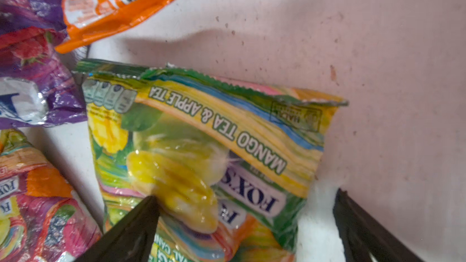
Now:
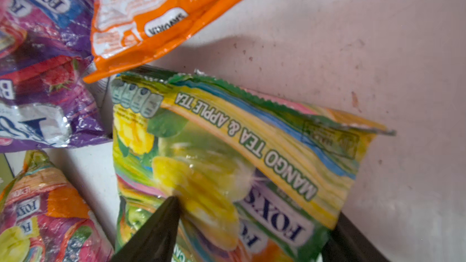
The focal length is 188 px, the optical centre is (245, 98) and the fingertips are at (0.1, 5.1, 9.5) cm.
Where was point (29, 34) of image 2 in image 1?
out of view
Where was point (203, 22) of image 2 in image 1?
out of view
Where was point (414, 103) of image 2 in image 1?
[388, 76]
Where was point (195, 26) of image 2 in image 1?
out of view
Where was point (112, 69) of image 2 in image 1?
[86, 38]
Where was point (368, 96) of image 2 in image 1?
[346, 70]
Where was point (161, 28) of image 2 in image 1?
out of view
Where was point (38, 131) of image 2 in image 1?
[11, 107]
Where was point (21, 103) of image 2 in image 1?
out of view
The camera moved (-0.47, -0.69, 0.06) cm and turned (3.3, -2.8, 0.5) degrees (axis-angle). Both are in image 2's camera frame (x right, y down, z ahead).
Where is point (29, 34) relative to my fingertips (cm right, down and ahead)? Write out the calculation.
Same point in image 1: out of view, so can't triangulate
Estimated depth ≈ 11.0 cm
Right of the camera ≈ -12.6 cm
Down from the camera ≈ -3.5 cm
Offset = (right, down, depth) − fingertips = (-12.6, -3.5, 11.0) − (0.1, 5.1, 9.5) = (-12.7, -8.6, 1.5) cm
If I closed now, would that point be between the fingertips? no
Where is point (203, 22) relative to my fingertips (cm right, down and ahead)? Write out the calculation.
Same point in image 1: out of view, so can't triangulate
Estimated depth ≈ 7.8 cm
Right of the camera ≈ -1.7 cm
Down from the camera ≈ -2.9 cm
Offset = (right, down, depth) − fingertips = (-1.7, -2.9, 7.8) − (0.1, 5.1, 9.5) = (-1.8, -8.0, -1.7) cm
If I closed now, would that point be between the fingertips? no
